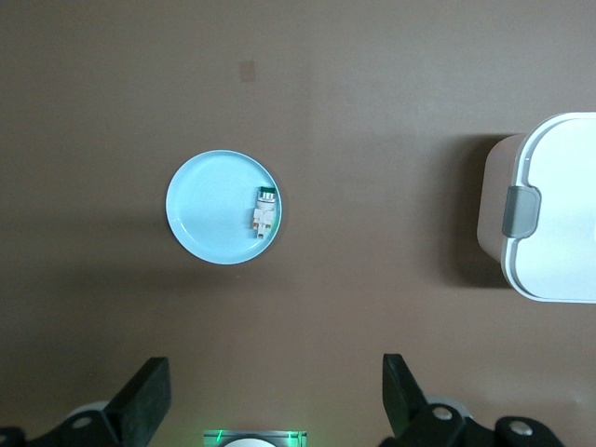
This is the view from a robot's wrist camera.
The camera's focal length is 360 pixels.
> What's the distance to pixel (574, 298) from the camera position?
roughly 0.463 m
> What's the distance to pixel (195, 117) from the camera position?
roughly 0.562 m
> What's the distance to pixel (391, 291) from the camera position?
roughly 0.624 m
> What's the distance to pixel (334, 398) from the camera position?
roughly 0.670 m
> What's the distance to pixel (269, 379) from the camera position?
roughly 0.662 m
